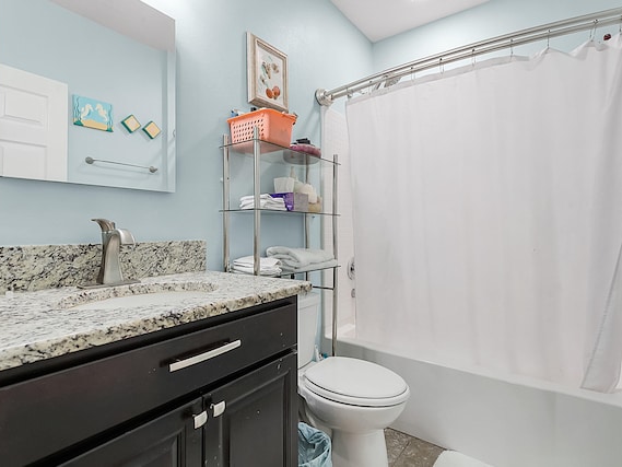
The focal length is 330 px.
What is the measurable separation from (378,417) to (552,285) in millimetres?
994

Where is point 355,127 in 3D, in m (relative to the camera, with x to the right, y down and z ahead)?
(0.28, -0.66, 2.02)

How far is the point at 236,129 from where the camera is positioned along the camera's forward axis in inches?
59.9

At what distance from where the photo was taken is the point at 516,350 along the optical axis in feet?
5.10

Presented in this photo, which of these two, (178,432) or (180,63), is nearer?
(178,432)

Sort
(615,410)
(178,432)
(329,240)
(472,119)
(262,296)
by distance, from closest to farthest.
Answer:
1. (178,432)
2. (262,296)
3. (615,410)
4. (472,119)
5. (329,240)

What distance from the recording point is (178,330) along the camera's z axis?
720 millimetres

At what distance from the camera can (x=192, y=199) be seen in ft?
4.65

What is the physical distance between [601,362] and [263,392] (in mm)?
1458

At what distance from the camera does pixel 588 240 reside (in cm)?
138

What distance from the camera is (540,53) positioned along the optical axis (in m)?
1.47

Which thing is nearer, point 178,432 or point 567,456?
point 178,432

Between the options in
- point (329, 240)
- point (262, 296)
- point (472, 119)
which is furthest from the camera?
point (329, 240)

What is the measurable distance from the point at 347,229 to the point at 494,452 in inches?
58.4

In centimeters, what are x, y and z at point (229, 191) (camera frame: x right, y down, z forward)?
(-38, -19, 155)

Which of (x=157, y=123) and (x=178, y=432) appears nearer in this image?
(x=178, y=432)

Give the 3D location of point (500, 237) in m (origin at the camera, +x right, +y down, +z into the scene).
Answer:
(0.93, 0.02, 1.57)

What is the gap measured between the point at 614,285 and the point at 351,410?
122 cm

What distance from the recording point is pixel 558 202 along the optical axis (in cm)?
144

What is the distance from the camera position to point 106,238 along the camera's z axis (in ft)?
3.50

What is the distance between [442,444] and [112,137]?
2.02 metres

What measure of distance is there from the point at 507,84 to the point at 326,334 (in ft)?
5.66

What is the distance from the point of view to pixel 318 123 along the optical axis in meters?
2.16
